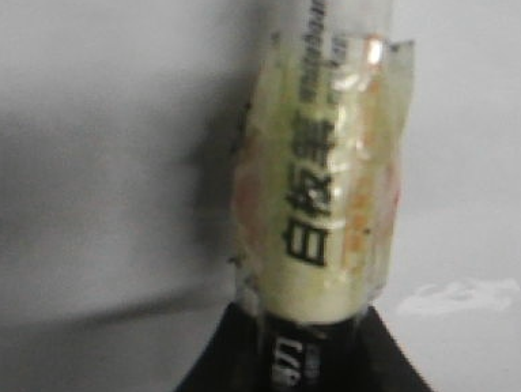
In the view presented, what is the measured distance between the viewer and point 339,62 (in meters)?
0.085

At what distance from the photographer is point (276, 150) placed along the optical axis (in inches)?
3.59

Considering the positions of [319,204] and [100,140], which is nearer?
[319,204]

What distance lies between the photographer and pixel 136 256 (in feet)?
0.442

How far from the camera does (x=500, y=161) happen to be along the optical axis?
13.7 centimetres

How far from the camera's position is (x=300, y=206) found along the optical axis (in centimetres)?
9.2

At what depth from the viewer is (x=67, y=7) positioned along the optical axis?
0.349 ft

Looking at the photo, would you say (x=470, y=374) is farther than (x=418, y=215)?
Yes

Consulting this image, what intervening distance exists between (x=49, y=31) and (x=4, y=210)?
35 mm

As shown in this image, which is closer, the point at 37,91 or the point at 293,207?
the point at 293,207

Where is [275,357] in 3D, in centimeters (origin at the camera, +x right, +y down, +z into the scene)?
(0.2, 2.3, 9.9)

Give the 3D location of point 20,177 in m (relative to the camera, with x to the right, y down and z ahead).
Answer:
(-0.042, -0.003, 0.121)

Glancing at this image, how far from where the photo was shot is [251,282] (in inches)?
4.13

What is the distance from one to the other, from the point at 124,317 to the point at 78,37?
0.060m

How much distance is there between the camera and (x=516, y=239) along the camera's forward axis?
0.150m

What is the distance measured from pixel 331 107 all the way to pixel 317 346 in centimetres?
3.5
